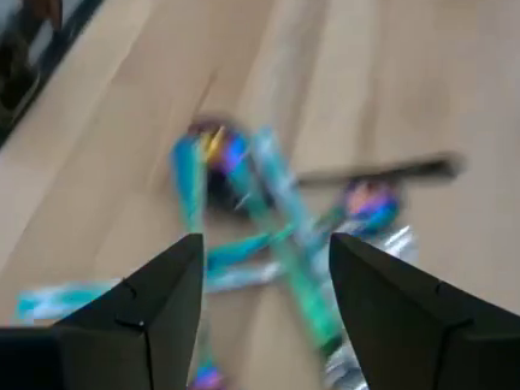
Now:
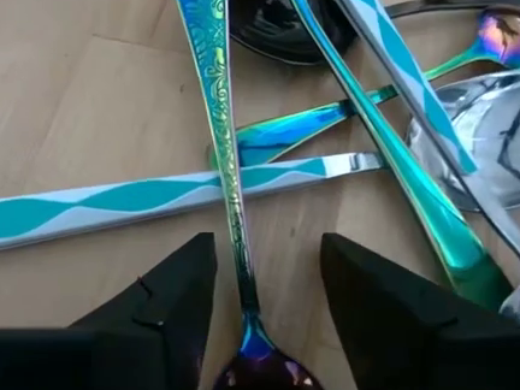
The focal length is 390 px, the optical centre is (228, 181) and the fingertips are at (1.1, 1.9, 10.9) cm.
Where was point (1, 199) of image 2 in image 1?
[76, 283]
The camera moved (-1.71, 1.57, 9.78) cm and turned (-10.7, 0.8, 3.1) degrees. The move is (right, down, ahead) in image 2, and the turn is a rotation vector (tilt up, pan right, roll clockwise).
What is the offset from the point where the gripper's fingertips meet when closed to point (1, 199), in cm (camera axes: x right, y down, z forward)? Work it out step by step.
In image 1: (76, 283)
Lens distortion: small
Corrected for the turn = (76, 283) rotated by (10.7, -0.8, -3.1) degrees = (78, 216)
Parallax in x = 78 − 1 = 77 px
Pixels from centre = 78 − 228 = -150 px
Depth = (focal length × move right − pixels from centre × move ahead) / parallax = (390 × (-1.71) − (-150) × 9.78) / 77 = (-666.9 − (-1467)) / 77 = 800.1 / 77 = 10.4 cm
Right of the camera = (x − centre x) × depth / focal length = (1 − 228) × 10.4 / 390 = -6.1 cm
Down from the camera = (y − centre y) × depth / focal length = (199 − 181) × 10.4 / 390 = 0.5 cm
From the fingertips = (right, down, depth) − fingertips = (-6.1, 0.5, 10.4) − (1.1, 1.9, 10.9) = (-7.2, -1.4, -0.5) cm
Is that point where the fingertips would close? no
